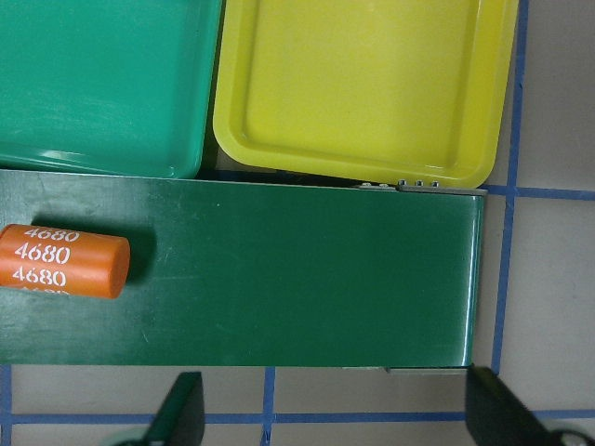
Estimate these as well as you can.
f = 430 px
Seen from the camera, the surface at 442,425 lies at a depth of 451mm.
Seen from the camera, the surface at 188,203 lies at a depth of 339mm.
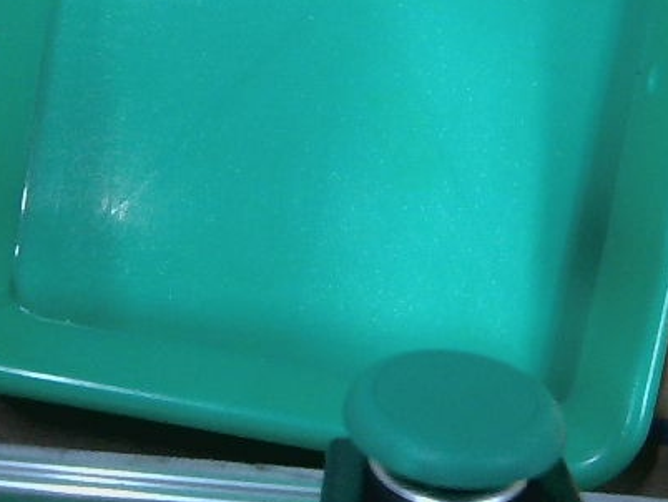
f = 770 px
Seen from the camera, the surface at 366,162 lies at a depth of 275mm.
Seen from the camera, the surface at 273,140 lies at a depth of 276mm.
